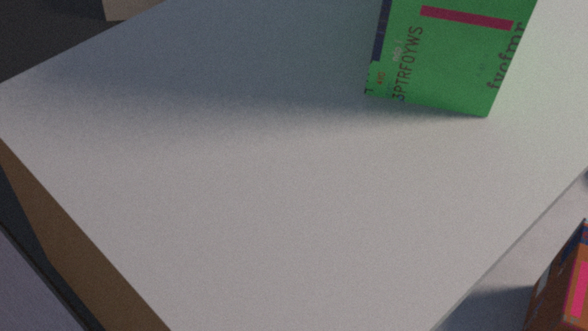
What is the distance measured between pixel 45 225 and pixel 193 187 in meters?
0.113

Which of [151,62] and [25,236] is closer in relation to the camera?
[151,62]

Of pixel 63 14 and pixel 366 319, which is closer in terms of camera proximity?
pixel 366 319

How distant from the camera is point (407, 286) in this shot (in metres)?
0.265

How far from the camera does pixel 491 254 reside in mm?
277

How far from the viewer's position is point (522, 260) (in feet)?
1.440

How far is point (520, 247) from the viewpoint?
0.445m

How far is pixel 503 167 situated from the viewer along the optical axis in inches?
12.09

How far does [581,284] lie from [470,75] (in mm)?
128

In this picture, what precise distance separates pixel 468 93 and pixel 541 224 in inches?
7.32

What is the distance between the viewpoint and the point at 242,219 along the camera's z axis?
28.1cm

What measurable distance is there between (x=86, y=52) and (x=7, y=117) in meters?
0.057

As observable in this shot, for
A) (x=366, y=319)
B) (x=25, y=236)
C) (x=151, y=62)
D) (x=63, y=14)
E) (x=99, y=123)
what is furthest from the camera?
(x=63, y=14)

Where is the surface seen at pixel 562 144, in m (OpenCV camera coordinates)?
(0.134, -0.011, 0.319)

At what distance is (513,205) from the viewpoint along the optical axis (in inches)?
11.55

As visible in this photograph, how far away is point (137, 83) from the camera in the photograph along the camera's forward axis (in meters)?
0.329

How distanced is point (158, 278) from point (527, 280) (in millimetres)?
274

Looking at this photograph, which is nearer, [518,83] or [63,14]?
[518,83]

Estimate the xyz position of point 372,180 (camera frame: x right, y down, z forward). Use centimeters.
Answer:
(3.7, 0.7, 29.8)

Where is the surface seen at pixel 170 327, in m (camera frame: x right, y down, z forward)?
(-0.048, 0.063, 0.248)

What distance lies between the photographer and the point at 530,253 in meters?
0.442

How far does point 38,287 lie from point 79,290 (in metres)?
1.060

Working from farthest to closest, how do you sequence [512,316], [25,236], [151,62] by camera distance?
[25,236], [512,316], [151,62]
